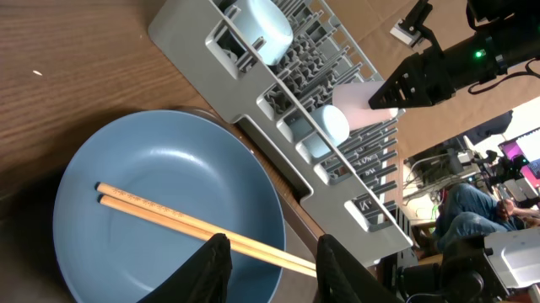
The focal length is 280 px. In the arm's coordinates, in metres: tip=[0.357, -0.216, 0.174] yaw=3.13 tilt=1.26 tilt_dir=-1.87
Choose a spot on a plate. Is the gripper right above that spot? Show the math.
Plate: at (162, 154)
Spot straight below the gripper: below the image
Gap right in the image ~ -0.003 m
Gap up in the image ~ 0.139 m
Image right, in the arm's axes = (cos(yaw), sin(yaw)) = (cos(3.13), sin(3.13)) = (-1.000, 0.012)
Image up, in the arm's axes = (-sin(yaw), cos(yaw)) = (-0.012, -1.000)
Move = gap right * image right + gap up * image up = -0.003 * (-1.000, 0.012) + 0.139 * (-0.012, -1.000) = (0.001, -0.139) m
Target = tip + move = (0.357, -0.216) + (0.001, -0.139) = (0.358, -0.355) m
Distance to move = sqrt(0.001**2 + (-0.139)**2) = 0.139 m
Lined up (within 0.02 m)? 0.139 >= 0.02, so no
